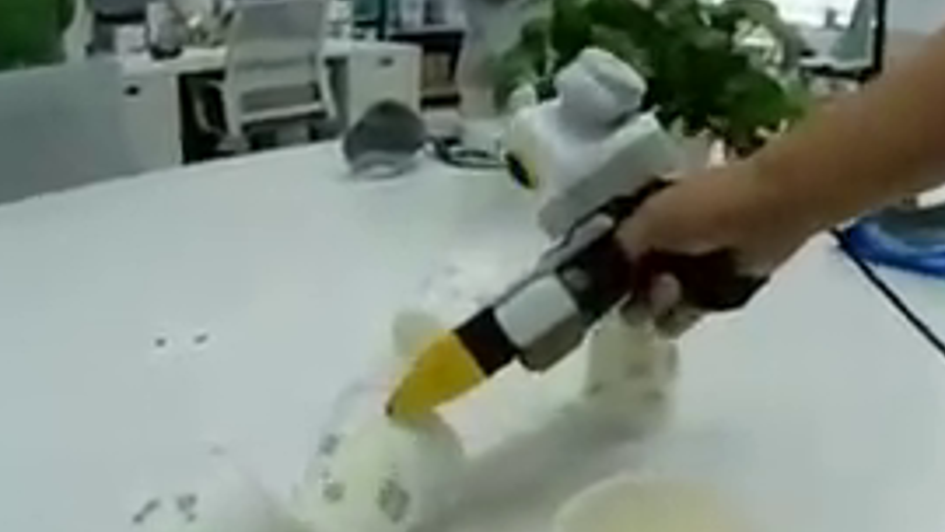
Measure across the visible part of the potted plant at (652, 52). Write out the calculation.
True size ≈ 33.2 cm
Edges: (532, 23), (804, 89)
Size in pixels = sqrt((804 - 532)^2 + (89 - 23)^2) = 280 px
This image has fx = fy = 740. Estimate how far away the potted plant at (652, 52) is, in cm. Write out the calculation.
Distance = focal length * true size / size in pixels = 740 * 33.2 / 280 = 87.7 cm
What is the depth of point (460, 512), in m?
0.39
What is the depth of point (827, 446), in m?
0.46
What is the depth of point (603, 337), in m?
0.47
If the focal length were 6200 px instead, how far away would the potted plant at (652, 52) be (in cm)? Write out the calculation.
Distance = focal length * true size / size in pixels = 6200 * 33.2 / 280 = 735.1 cm
